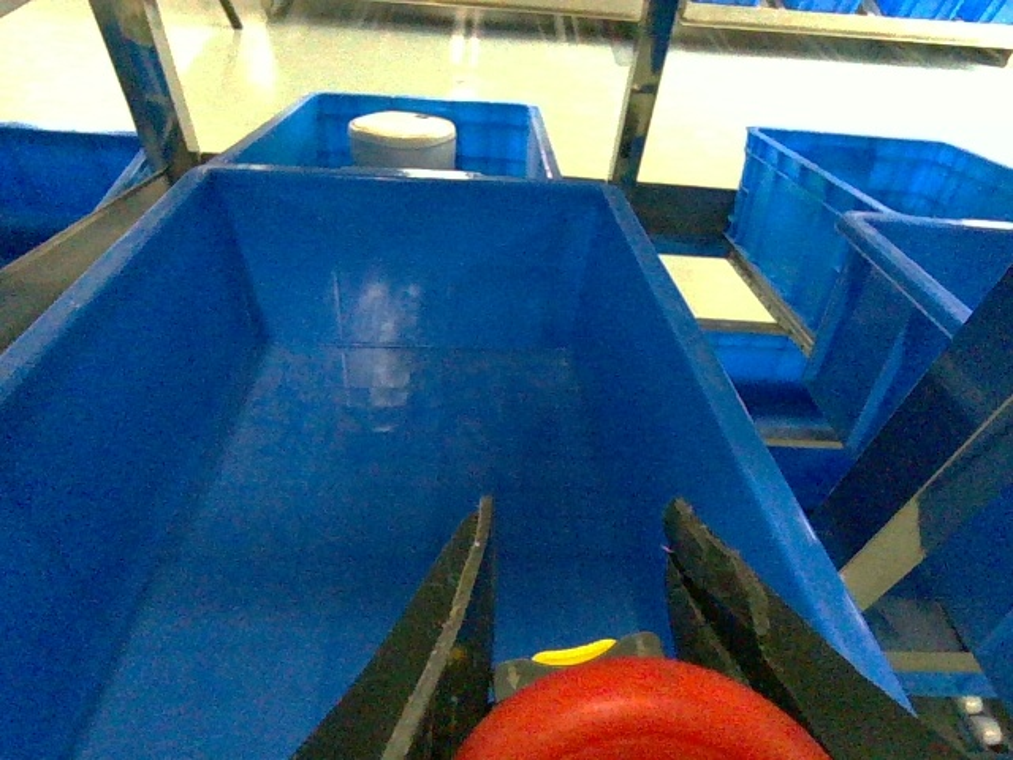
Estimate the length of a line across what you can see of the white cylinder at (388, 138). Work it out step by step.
Physical size ≈ 13.7 cm
Endpoints: (350, 137), (454, 142)
Size in pixels = √((454 - 350)² + (142 - 137)²) = 104 px
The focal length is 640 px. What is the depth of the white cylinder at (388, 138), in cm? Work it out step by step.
Distance = focal length × physical size / size in pixels = 640 × 13.7 / 104 = 84.3 cm
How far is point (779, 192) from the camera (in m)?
0.828
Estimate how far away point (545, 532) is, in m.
0.463
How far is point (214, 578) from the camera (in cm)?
41.1
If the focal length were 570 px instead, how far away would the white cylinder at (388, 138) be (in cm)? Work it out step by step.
Distance = focal length × physical size / size in pixels = 570 × 13.7 / 104 = 75.1 cm
